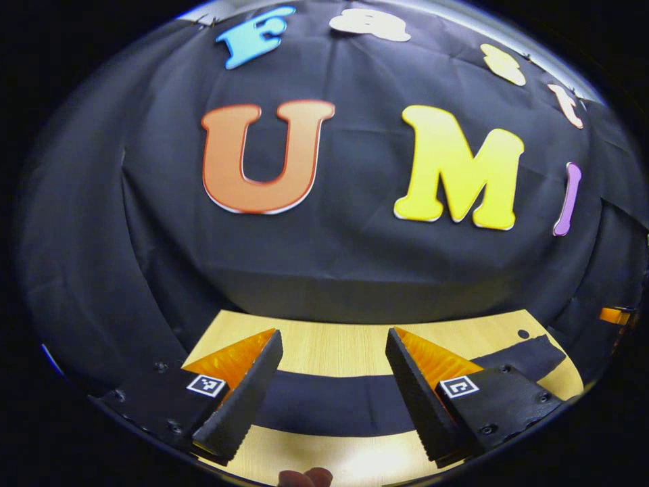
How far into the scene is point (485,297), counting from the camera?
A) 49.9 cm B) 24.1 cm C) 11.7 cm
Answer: A
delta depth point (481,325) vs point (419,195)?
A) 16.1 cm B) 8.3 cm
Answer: B
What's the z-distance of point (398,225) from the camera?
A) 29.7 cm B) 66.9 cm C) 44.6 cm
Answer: C
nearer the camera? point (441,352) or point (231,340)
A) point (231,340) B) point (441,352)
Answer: B
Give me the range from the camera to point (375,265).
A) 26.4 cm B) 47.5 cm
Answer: B
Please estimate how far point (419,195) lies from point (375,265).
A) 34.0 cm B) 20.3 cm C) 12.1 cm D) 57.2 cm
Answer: B
